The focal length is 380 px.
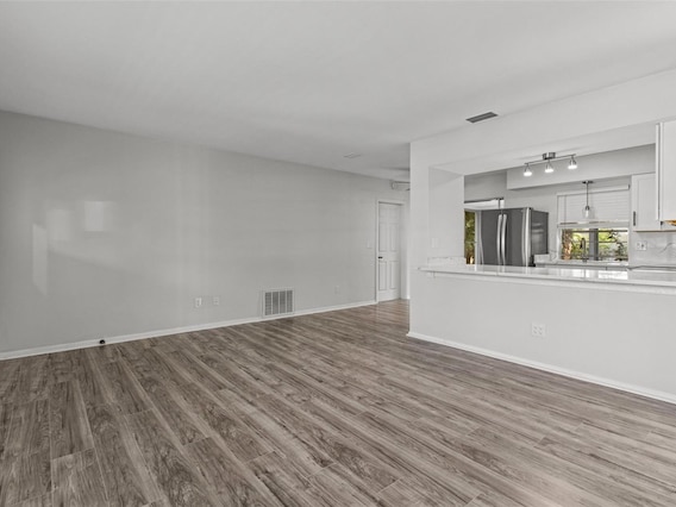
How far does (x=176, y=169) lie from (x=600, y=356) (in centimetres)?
514

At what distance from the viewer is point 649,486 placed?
74.2 inches

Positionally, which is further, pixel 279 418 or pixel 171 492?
pixel 279 418

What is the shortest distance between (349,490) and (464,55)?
282 cm

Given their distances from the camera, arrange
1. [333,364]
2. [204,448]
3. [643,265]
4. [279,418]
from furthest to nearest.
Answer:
1. [643,265]
2. [333,364]
3. [279,418]
4. [204,448]

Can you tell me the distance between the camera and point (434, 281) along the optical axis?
464cm

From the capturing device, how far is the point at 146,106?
12.1 feet

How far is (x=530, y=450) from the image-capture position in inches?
86.3

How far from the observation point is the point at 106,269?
445cm

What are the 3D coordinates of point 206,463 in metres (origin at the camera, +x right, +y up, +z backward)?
(-0.72, -1.14, -2.04)

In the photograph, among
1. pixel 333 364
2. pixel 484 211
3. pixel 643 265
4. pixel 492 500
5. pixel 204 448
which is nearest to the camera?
pixel 492 500

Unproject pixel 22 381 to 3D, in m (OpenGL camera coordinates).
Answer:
(-2.74, -1.11, -3.22)

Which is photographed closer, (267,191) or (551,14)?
(551,14)

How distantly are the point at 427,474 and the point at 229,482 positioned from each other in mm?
1013

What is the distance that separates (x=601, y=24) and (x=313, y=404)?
10.2 ft

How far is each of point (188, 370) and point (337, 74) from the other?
294 cm

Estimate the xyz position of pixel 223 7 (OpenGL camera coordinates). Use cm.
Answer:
(-66, 141, -215)

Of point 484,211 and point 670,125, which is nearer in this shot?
point 670,125

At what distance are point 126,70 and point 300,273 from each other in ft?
13.0

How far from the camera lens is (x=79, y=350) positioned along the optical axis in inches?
164

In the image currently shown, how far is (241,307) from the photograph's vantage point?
18.5 ft

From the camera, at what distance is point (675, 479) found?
1.95m

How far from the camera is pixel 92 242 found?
435cm
